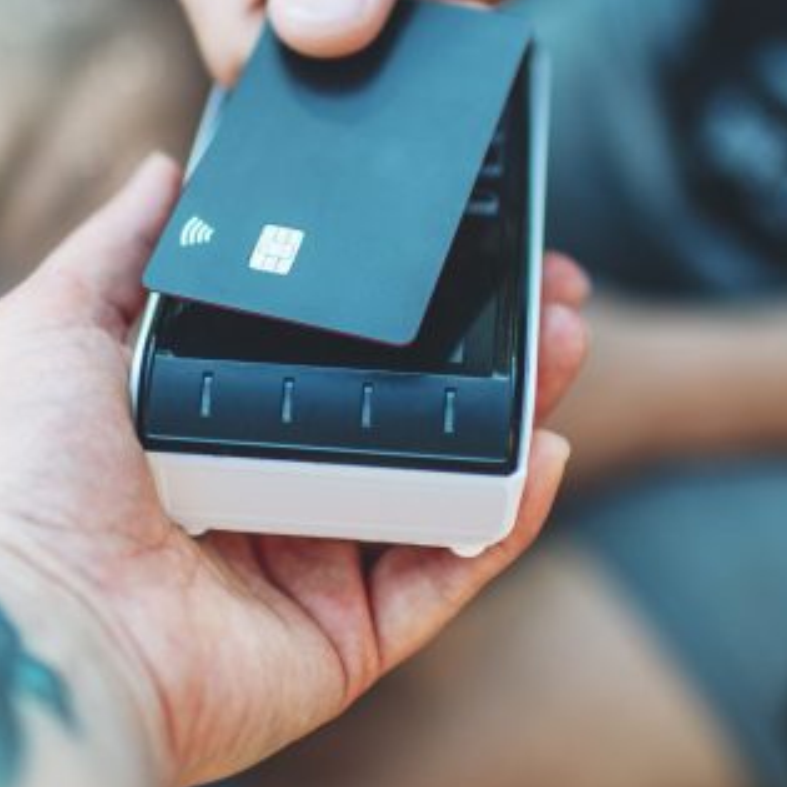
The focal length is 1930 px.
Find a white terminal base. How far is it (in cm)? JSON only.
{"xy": [366, 485], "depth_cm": 37.3}
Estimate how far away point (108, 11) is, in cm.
55.6
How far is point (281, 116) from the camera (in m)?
0.405
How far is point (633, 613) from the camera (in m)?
0.558
